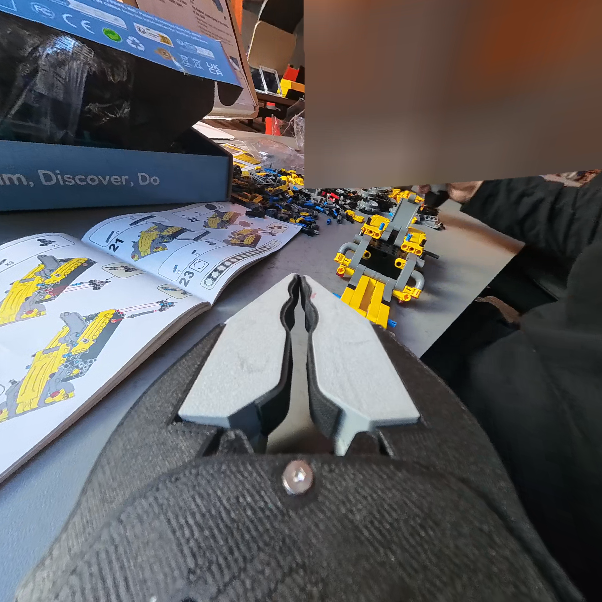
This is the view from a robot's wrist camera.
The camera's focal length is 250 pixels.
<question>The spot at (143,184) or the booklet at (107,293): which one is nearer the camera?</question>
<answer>the booklet at (107,293)</answer>
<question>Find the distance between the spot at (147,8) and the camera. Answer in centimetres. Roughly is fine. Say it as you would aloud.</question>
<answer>thirty-eight centimetres</answer>
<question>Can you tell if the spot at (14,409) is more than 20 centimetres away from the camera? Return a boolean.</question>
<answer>false</answer>
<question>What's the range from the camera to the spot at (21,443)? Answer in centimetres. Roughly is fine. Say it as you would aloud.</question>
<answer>ten centimetres</answer>
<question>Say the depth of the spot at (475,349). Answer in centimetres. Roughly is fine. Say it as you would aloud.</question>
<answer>thirty centimetres</answer>
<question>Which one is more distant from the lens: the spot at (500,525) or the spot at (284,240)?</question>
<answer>the spot at (284,240)</answer>
